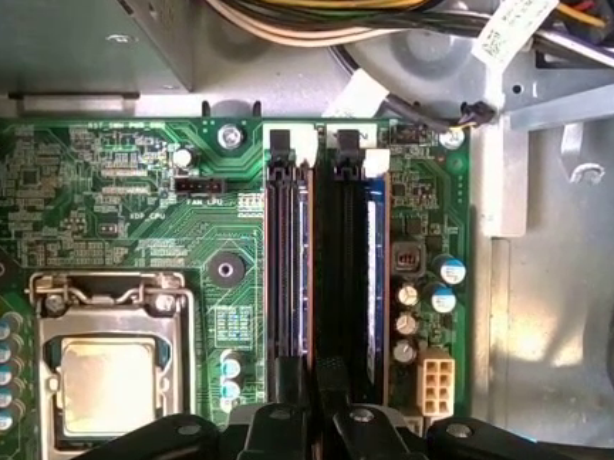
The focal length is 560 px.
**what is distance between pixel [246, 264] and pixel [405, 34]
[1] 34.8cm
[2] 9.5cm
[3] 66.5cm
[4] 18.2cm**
[2]

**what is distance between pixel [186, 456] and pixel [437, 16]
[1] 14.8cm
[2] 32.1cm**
[1]

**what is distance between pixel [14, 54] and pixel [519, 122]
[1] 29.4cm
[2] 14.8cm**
[2]

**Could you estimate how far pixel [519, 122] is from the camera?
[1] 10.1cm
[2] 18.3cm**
[2]

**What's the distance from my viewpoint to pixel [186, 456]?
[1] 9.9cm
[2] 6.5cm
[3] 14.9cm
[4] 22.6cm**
[1]

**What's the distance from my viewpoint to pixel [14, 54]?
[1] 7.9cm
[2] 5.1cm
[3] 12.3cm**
[3]

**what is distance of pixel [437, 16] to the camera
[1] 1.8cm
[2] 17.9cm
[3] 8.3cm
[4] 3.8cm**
[2]

